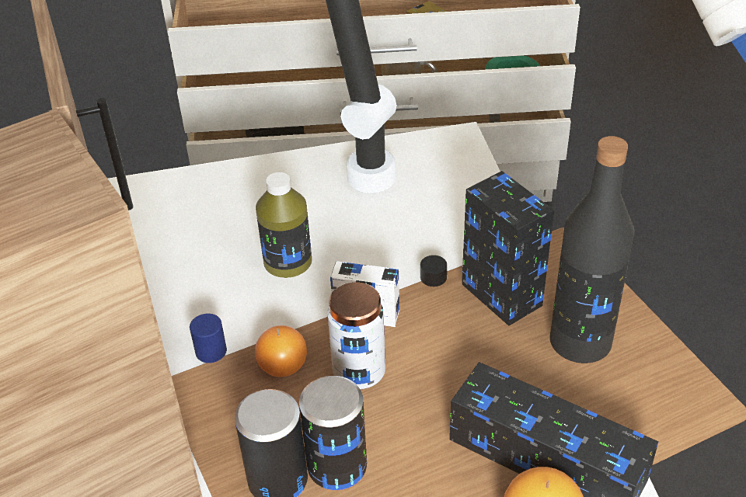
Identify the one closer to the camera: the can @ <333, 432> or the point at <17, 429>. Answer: point at <17, 429>
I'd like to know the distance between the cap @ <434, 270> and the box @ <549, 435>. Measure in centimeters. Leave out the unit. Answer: 32.0
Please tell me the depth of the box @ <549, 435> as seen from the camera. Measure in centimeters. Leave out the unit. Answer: 106.3
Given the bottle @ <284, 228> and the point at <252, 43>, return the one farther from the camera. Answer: point at <252, 43>
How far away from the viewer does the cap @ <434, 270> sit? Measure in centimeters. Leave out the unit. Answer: 131.4
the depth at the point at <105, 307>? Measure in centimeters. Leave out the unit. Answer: 85.1
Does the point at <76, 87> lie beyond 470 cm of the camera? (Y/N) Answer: N
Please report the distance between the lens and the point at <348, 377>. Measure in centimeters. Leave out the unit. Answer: 118.7
